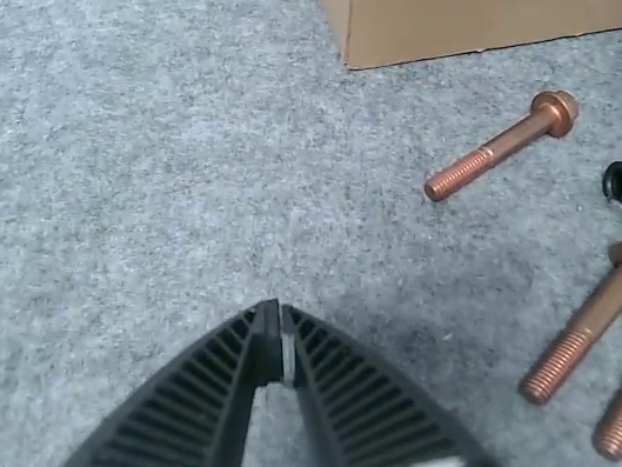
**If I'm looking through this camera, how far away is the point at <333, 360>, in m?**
The point at <333, 360> appears at a camera distance of 0.107 m.

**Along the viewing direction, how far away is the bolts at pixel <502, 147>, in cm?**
The bolts at pixel <502, 147> has a depth from the camera of 21.5 cm.

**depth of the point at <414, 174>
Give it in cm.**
The distance between the lens and the point at <414, 174> is 22.0 cm.

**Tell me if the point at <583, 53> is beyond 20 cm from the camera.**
Yes.

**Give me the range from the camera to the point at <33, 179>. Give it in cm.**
The distance from the camera to the point at <33, 179> is 21.4 cm.

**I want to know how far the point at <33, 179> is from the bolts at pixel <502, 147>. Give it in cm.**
The distance separating the point at <33, 179> and the bolts at pixel <502, 147> is roughly 19.0 cm.

